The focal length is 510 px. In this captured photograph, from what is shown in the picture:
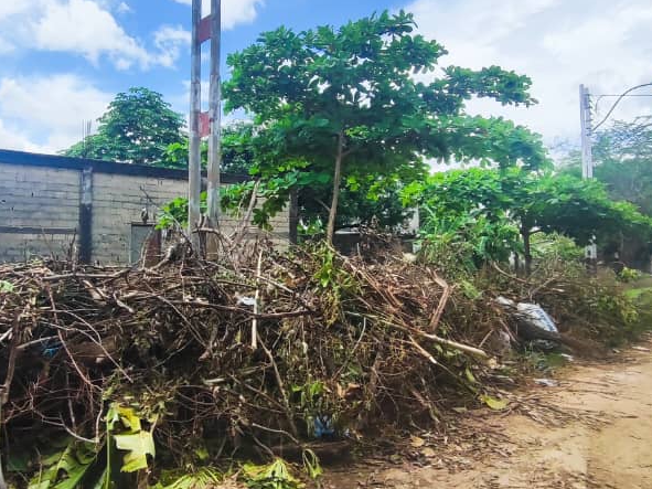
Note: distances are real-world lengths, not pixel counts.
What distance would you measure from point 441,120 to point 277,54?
2322 millimetres

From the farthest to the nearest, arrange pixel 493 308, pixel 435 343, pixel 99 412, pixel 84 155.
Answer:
pixel 84 155, pixel 493 308, pixel 435 343, pixel 99 412

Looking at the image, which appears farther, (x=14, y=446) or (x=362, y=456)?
(x=362, y=456)

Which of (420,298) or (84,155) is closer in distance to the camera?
(420,298)

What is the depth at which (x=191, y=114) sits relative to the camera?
20.4ft

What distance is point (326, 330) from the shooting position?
12.7 feet

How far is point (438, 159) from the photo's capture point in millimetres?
7504

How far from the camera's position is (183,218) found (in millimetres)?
8352

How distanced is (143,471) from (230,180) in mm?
9532

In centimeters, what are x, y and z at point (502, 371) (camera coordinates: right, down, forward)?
(179, 130, 562)

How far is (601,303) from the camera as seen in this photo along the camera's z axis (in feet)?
27.5

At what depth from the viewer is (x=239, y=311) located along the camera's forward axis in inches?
140

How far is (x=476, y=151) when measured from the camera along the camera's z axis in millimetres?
7224

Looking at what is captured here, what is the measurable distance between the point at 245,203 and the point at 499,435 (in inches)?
240

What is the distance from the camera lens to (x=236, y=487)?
9.79 ft

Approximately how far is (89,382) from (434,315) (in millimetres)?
2815

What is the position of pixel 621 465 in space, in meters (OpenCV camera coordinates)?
(1.86, 1.41, 3.61)

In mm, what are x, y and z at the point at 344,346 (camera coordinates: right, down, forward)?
(117, 755, 3888)

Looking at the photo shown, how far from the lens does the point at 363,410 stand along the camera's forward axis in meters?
3.68

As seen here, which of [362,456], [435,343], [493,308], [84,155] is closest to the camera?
[362,456]

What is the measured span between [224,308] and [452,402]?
2324 millimetres

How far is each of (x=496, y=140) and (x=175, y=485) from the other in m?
6.03

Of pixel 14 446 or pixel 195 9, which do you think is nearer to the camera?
pixel 14 446
